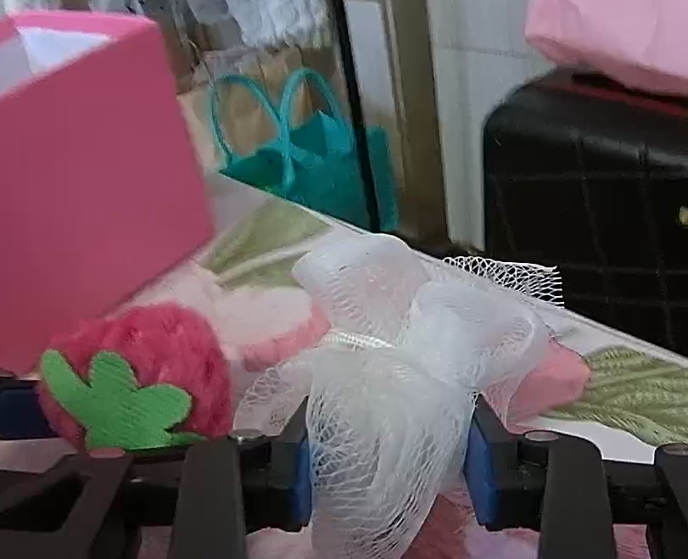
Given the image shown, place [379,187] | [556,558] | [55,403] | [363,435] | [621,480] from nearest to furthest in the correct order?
[556,558]
[621,480]
[363,435]
[55,403]
[379,187]

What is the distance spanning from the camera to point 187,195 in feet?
0.924

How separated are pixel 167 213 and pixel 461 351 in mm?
180

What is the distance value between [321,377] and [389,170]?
40.48 inches

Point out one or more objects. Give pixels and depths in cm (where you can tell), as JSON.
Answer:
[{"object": "white mesh bath sponge", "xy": [396, 389]}, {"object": "teal bag", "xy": [304, 159], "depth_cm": 94.4}]

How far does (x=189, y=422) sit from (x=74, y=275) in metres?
0.116

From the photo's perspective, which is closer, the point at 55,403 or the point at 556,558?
the point at 556,558

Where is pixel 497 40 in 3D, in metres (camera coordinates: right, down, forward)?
(0.218, -0.346, 0.847)

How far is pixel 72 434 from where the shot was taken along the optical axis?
169 millimetres

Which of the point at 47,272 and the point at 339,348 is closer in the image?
the point at 339,348

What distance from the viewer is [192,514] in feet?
0.240

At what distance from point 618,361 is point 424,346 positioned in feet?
0.340

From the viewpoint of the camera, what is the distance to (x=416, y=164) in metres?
1.202

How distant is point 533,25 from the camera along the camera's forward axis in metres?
0.644

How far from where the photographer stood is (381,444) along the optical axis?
0.124 m

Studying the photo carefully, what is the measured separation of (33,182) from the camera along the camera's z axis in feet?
0.723

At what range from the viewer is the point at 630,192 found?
23.64 inches

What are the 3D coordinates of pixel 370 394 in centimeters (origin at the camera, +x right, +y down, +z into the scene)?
(0.5, 2.4, 13.0)
